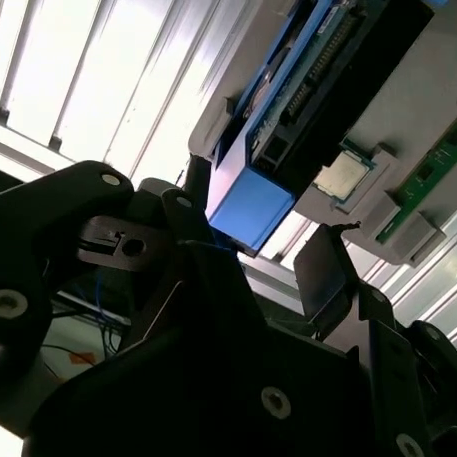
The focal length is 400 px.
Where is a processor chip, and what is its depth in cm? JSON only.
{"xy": [338, 179], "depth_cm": 28.3}
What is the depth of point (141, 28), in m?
0.254
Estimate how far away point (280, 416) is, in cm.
6.1
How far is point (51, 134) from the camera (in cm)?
29.0
